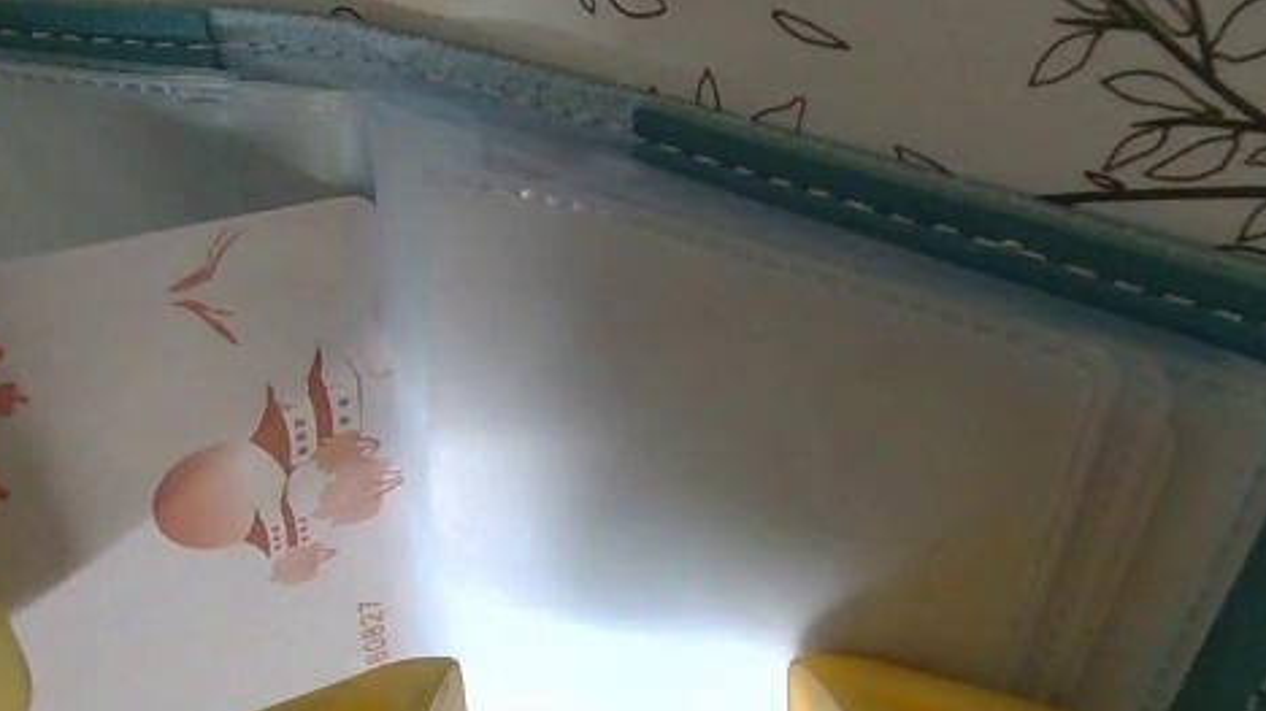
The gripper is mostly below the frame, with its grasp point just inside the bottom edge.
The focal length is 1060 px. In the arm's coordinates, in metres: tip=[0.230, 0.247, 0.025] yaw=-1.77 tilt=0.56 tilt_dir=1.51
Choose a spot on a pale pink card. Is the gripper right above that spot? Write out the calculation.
Pale pink card: at (133, 436)
Where the gripper would land: (675, 649)
Offset right in the picture: about -0.043 m
Offset up in the picture: about 0.022 m
Picture right, in the arm's axes = (cos(yaw), sin(yaw)) = (cos(-1.77), sin(-1.77)) = (-0.198, -0.980)
Picture up, in the arm's axes = (-sin(yaw), cos(yaw)) = (0.980, -0.198)
Move = offset right * picture right + offset up * picture up = -0.043 * (-0.198, -0.980) + 0.022 * (0.980, -0.198) = (0.030, 0.038) m
Goal = tip + move = (0.230, 0.247) + (0.030, 0.038) = (0.260, 0.285) m
Distance to move = sqrt(0.030^2 + 0.038^2) = 0.048 m
Lined up (within 0.02 m)? 0.048 >= 0.02, so no
